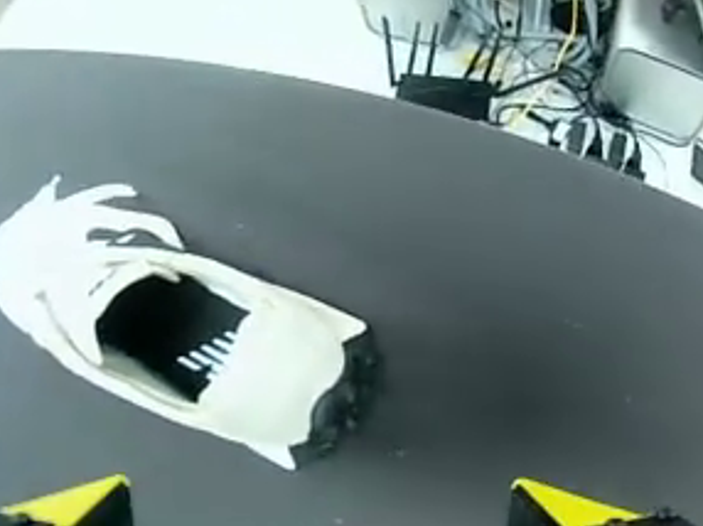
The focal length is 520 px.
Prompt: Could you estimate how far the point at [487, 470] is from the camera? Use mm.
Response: 255 mm

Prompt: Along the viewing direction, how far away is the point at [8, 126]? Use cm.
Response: 43.4 cm

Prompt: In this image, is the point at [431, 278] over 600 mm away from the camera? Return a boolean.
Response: False

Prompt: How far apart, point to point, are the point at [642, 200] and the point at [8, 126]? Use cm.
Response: 55.7 cm

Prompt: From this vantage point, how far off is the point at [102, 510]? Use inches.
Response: 3.1 in

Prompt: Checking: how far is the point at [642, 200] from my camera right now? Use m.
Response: 0.279 m

